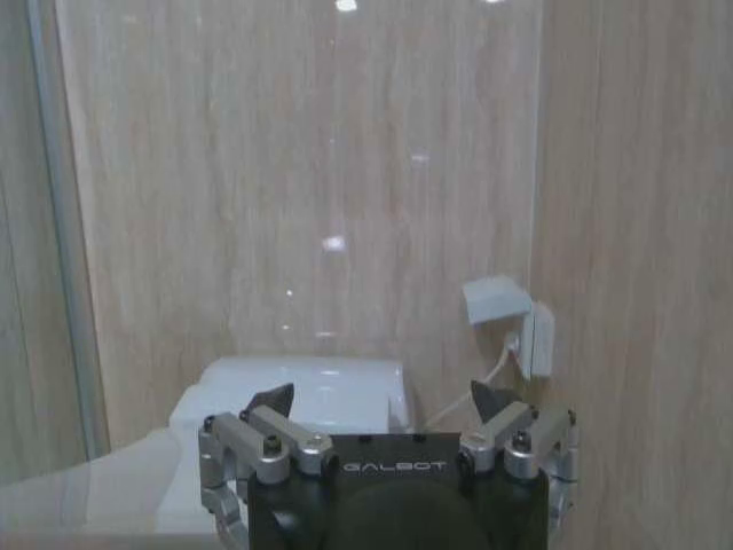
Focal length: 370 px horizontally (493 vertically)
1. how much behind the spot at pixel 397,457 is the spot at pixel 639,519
28.0 cm
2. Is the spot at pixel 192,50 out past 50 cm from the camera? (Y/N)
Y
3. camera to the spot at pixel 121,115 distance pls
86.4 cm
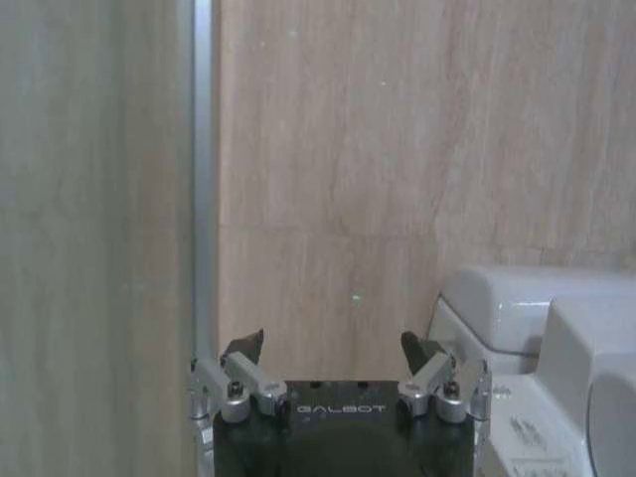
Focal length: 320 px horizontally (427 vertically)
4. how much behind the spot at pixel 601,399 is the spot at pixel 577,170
28.2 cm
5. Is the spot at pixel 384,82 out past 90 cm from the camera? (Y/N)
N
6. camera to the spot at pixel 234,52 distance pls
48.2 cm
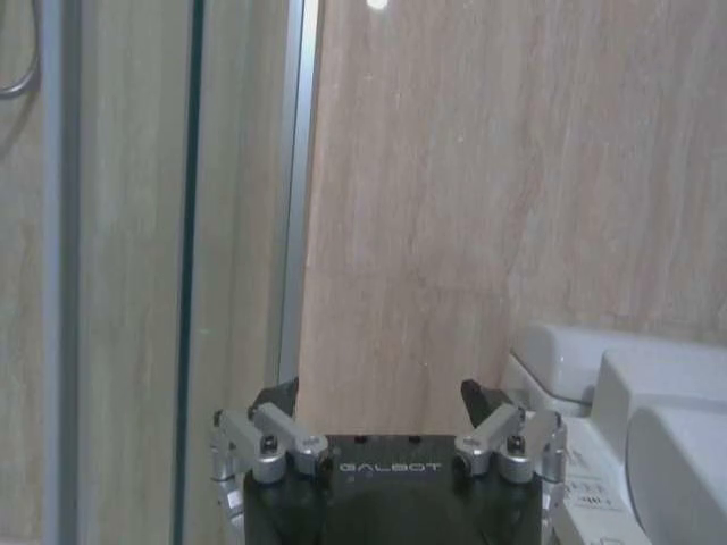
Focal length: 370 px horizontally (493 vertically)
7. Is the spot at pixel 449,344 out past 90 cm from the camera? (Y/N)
N
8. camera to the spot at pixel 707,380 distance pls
42.5 cm
